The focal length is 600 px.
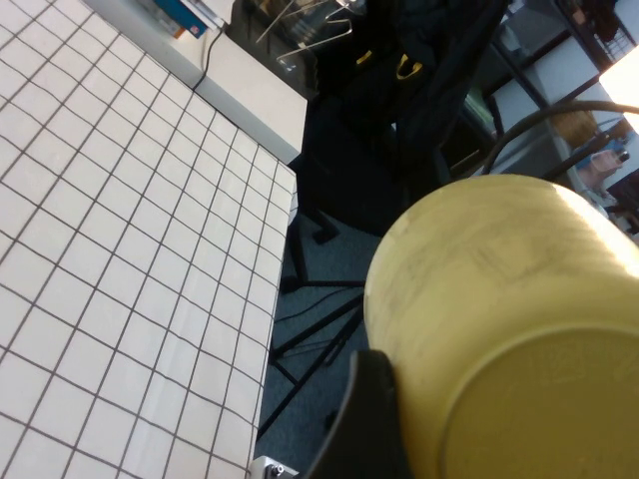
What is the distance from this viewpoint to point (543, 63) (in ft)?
10.064

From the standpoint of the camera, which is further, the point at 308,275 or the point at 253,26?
the point at 308,275

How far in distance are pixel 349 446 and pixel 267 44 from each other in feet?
3.922

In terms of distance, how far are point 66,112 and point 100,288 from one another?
0.768 feet

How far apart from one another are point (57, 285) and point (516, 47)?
3.017m

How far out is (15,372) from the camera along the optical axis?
48.0 centimetres

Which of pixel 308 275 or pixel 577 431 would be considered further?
pixel 308 275

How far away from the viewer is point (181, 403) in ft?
1.894

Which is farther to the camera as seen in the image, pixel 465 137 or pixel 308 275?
pixel 465 137

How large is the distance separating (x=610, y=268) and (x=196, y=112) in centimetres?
84.4

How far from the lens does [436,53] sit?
166.9 centimetres

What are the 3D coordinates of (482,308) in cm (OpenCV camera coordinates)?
(2.8, 1.0, 10.2)

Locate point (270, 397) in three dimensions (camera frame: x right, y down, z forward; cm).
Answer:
(-13.1, 42.8, 172.2)

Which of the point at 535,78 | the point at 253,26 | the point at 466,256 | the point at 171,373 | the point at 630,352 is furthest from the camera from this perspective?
the point at 535,78

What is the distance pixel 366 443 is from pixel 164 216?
660mm

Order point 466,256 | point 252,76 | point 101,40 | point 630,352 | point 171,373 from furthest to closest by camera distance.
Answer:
1. point 252,76
2. point 101,40
3. point 171,373
4. point 466,256
5. point 630,352

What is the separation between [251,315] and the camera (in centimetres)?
72.3

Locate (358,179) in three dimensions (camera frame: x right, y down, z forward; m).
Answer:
(0.123, -0.197, 1.716)

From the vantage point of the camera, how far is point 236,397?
632 mm

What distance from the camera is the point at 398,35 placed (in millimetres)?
1660

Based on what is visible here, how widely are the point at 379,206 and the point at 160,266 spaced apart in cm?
112.4

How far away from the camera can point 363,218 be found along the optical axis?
1.648 m

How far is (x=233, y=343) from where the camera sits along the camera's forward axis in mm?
672
